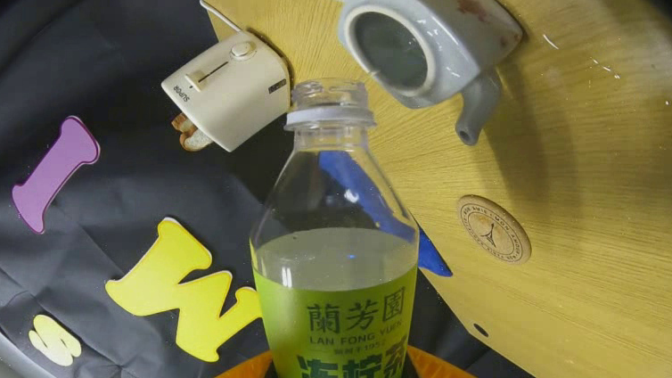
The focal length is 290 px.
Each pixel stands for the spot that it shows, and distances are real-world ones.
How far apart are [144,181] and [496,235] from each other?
2.072ft

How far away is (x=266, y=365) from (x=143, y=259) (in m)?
0.58

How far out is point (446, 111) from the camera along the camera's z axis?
21.4cm

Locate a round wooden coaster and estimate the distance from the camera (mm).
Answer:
[494, 229], 275 mm

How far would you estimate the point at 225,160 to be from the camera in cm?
54.3

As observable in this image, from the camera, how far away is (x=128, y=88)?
19.25 inches

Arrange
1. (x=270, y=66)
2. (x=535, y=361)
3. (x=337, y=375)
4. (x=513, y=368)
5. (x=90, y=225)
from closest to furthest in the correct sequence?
(x=337, y=375) < (x=270, y=66) < (x=535, y=361) < (x=90, y=225) < (x=513, y=368)

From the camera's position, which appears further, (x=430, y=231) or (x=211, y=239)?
(x=211, y=239)

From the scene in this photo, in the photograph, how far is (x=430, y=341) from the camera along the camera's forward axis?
26.98 inches

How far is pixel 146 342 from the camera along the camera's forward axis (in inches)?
20.99

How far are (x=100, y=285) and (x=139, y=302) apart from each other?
0.13 metres

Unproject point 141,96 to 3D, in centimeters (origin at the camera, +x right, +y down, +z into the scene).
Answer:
(-43.2, -26.0, 50.5)

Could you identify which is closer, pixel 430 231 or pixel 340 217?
pixel 340 217

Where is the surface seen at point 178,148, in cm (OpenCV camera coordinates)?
(-32.3, -10.8, 52.5)

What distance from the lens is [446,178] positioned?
292 mm

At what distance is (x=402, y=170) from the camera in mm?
374

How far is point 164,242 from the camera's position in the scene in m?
0.52

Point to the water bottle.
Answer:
(336, 282)

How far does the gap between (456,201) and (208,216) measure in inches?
18.29
